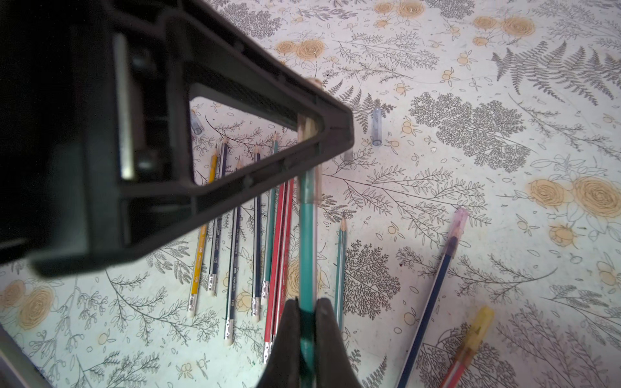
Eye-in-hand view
Q1. What's the 3D distance the pink cover located at (458, 224) to the yellow cover located at (471, 339)? I need it in cm. Round it. Just the number.
A1. 9

Q2. Is it the spot at (403, 130) or the pink cover located at (458, 224) that's farther from the camera?
A2. spot at (403, 130)

Q3. What's the length of the vector from the green pencil located at (306, 251) to the spot at (403, 130)? I need it in cm. Round it. Just the number.
A3. 23

Q4. What's the straight distance from the spot at (382, 361) over to the spot at (415, 34)? I need it in cm. Round it. Just the number.
A4. 39

Q5. Say the depth of the green pencil located at (306, 251). I need it in cm. Round it. Just the number.
A5. 9

Q6. Estimate the distance between the camera and the yellow cover located at (471, 339). I need it in cm. Round it. Just the number.
A6. 17

Q7. Does the spot at (382, 361) fall at a range of less than 38 cm from the camera?
A7. yes

Q8. Tell me how far into the scene the spot at (487, 187) sits, measured from the camera. I need it in cm. Round it. Just the number.
A8. 22

